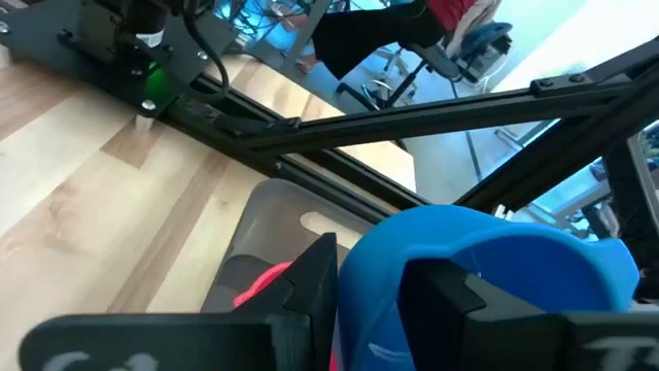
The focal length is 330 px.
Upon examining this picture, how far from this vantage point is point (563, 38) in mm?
3283

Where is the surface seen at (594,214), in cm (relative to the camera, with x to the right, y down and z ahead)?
(220.6, 21.5, 277.8)

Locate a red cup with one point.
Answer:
[262, 285]

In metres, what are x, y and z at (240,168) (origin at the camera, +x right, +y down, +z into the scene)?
(-0.086, -0.019, 0.312)

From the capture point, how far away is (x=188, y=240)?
0.243 meters

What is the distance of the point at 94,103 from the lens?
0.270 metres

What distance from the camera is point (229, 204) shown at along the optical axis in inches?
11.07

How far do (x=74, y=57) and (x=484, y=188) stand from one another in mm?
363

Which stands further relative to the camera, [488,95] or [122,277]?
[488,95]

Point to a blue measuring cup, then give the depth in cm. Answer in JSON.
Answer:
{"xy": [494, 262], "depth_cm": 10.7}

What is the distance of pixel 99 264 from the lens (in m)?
0.203

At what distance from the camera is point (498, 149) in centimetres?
341.1

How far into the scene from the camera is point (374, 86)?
8.125 feet

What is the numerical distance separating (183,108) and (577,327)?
12.18 inches

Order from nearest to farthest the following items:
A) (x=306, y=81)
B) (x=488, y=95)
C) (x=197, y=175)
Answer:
(x=488, y=95) → (x=197, y=175) → (x=306, y=81)

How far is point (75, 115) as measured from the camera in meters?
0.254

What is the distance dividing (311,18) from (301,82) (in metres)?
0.697

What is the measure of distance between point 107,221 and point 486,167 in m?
3.140

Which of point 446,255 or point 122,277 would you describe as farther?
point 122,277
